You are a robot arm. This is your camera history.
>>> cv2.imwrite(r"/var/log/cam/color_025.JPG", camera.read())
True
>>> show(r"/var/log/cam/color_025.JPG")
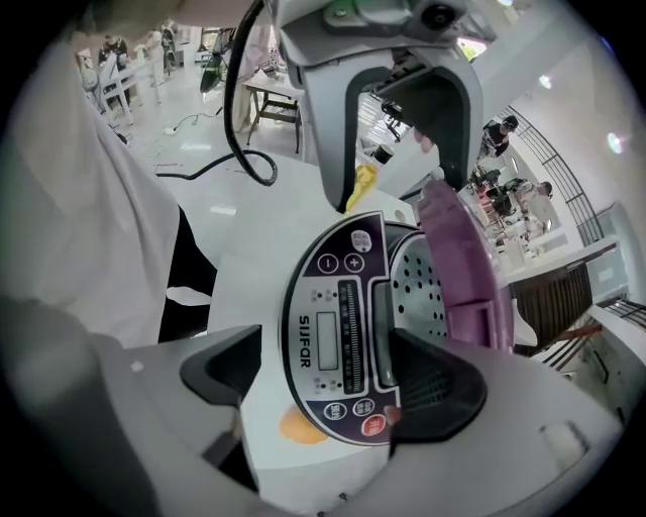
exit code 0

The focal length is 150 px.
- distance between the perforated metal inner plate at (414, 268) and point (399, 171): 1.05 m
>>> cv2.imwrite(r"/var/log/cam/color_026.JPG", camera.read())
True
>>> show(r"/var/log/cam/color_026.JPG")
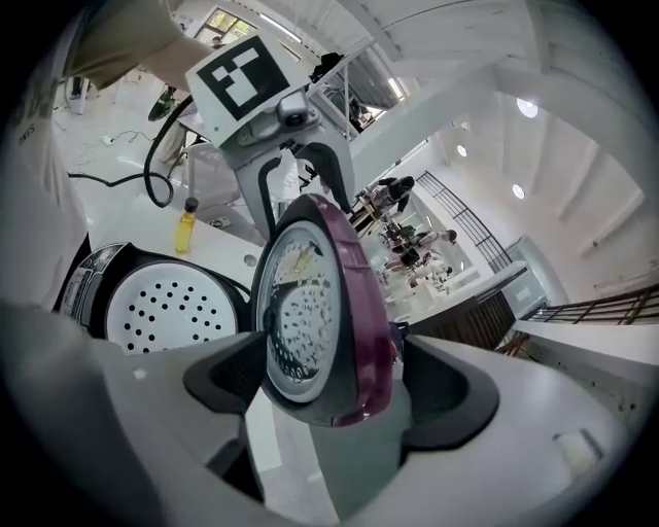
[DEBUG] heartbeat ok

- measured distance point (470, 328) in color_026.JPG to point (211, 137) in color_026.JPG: 4.01 m
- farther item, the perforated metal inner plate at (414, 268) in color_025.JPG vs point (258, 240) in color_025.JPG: point (258, 240) in color_025.JPG
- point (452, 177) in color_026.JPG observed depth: 4.64 m
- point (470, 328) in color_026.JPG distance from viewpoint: 2.41 m
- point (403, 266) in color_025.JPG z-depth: 0.23 m
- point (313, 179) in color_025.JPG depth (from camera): 0.42 m
